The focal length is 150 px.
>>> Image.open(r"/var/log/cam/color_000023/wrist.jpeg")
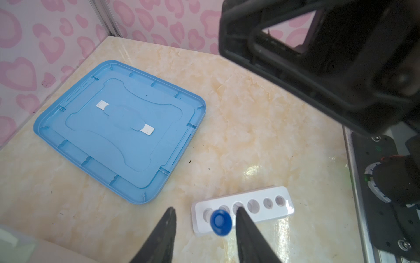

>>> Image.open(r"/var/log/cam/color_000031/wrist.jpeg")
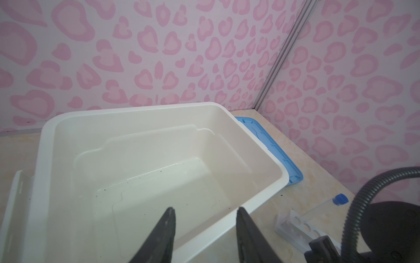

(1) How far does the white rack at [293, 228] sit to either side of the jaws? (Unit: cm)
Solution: right 20.3
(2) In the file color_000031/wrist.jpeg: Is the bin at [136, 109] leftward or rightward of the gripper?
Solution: left
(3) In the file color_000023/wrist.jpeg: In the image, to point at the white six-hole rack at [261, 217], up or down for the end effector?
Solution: down
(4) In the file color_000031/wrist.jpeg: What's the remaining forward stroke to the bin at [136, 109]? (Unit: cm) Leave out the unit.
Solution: 20.0
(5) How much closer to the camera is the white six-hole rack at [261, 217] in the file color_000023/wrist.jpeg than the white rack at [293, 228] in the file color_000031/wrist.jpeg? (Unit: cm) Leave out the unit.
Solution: 12.3
